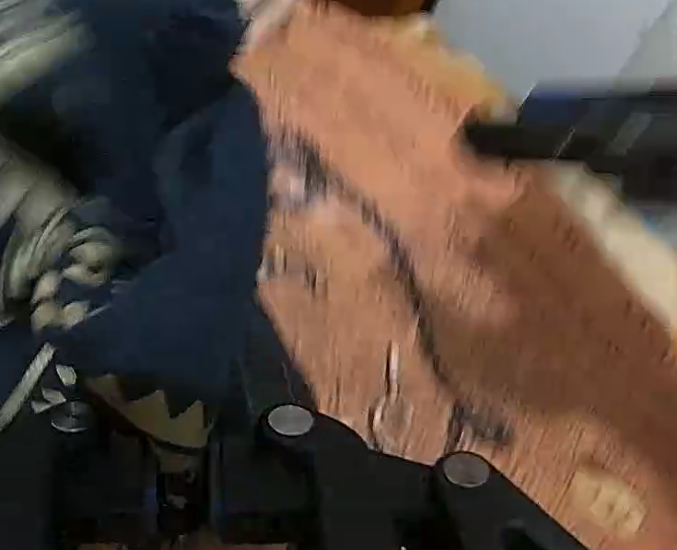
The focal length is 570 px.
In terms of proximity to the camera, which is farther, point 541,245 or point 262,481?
point 541,245

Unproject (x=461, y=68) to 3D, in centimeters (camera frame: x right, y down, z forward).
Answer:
(8.3, -12.6, 34.0)

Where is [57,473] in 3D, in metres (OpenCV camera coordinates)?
(-0.038, 0.031, 0.072)

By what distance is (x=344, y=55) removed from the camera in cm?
32.1

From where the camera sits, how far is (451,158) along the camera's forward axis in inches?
11.91

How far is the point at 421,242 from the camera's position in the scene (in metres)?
0.27

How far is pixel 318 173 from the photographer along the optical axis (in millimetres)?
271

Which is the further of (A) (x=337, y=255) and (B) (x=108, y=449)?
(A) (x=337, y=255)

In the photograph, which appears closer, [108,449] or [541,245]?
[108,449]

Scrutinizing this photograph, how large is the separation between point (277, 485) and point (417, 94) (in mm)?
279

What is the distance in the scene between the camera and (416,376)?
22.0 cm

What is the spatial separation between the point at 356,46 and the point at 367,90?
39mm

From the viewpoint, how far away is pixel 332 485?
76 mm

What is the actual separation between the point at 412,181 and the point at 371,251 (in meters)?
0.05

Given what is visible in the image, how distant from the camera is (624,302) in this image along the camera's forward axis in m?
0.28

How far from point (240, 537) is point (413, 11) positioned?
4.143 ft

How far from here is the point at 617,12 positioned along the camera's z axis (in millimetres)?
916

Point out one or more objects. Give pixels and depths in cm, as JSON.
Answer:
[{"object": "bed", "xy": [461, 218], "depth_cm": 28.4}]
